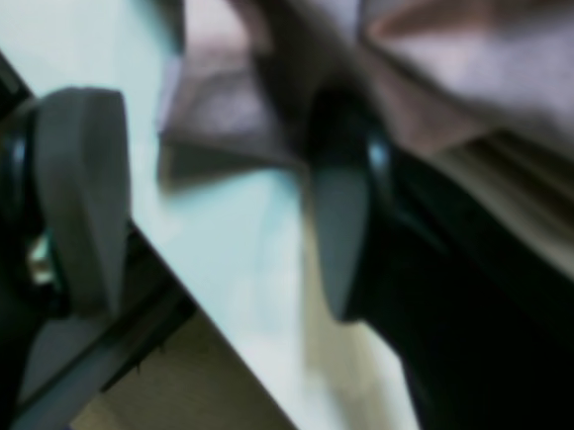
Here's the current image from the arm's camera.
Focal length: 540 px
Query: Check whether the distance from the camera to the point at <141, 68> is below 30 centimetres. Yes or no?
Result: yes
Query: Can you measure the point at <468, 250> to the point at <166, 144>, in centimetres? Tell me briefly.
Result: Taking depth into account, the point at <468, 250> and the point at <166, 144> are 7.7 centimetres apart.
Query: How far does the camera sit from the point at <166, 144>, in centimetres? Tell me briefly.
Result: From the lens, the point at <166, 144> is about 12.5 centimetres away.
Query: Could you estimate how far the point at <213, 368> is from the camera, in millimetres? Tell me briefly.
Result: The distance from the camera to the point at <213, 368> is 899 millimetres.
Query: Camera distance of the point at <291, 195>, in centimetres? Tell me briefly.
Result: The camera sees the point at <291, 195> at a depth of 12.6 centimetres.
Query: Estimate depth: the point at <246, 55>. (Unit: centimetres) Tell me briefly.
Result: In this image, the depth of the point at <246, 55> is roughly 9.8 centimetres.
